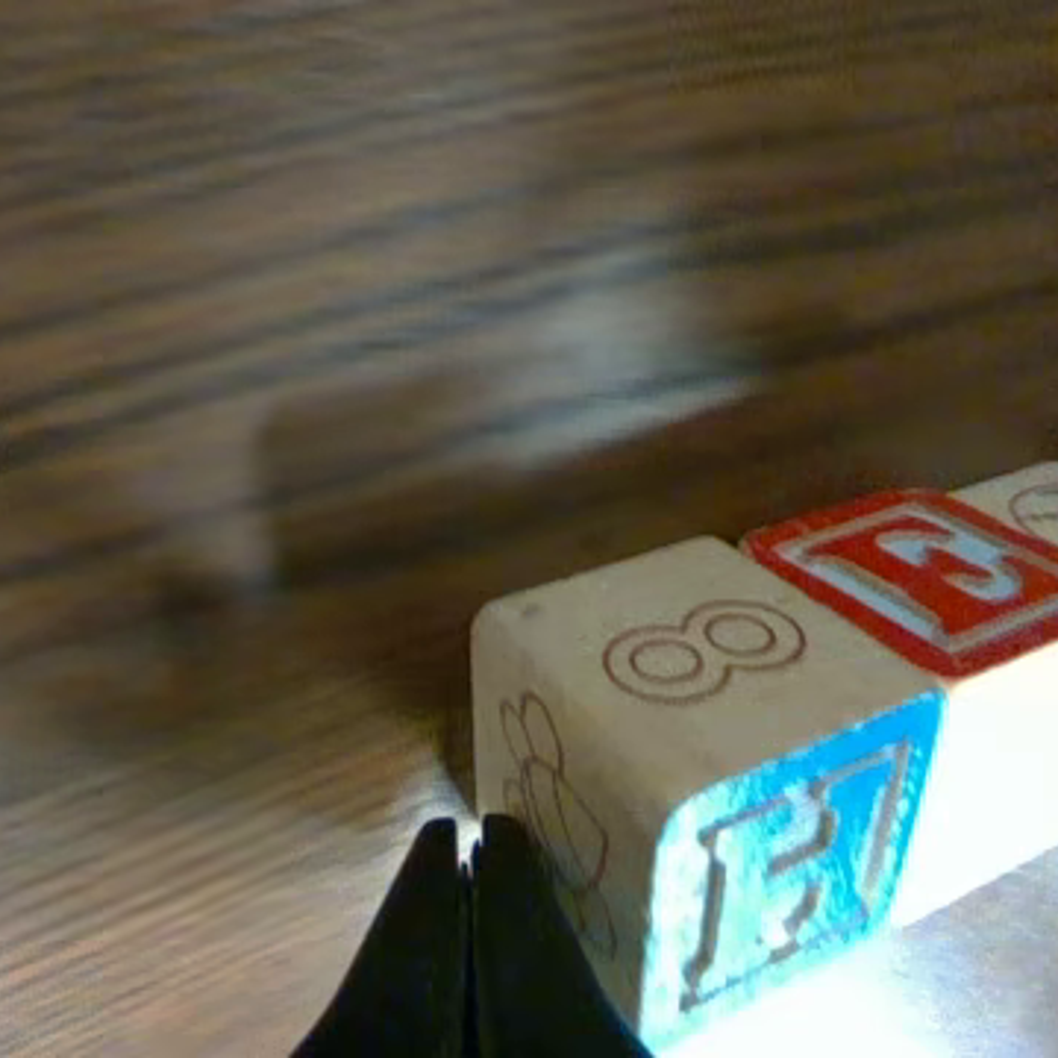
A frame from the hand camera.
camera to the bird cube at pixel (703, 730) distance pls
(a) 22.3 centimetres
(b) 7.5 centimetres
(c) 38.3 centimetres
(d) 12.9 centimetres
b
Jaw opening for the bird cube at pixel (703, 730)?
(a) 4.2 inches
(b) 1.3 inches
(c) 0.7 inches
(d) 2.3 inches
b
